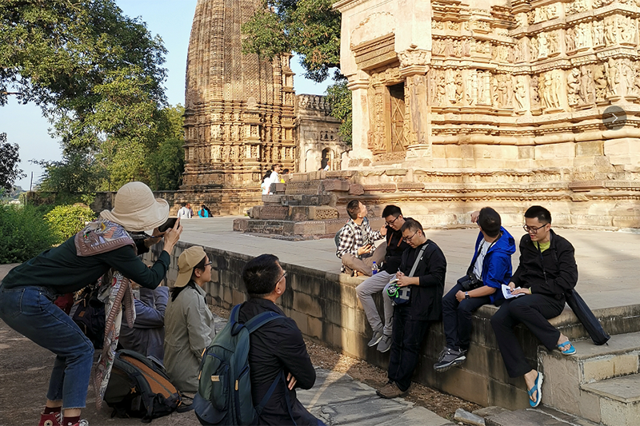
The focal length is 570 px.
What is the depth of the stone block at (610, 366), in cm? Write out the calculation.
Opposite edges: (582, 372), (639, 360)
Physical size ≈ 37.7 cm
Size in the image = √((639 − 582)² + (372 − 360)²) = 58 px
Depth = focal length × physical size ÷ size in the image = 570 × 37.7 ÷ 58 = 370.5 cm
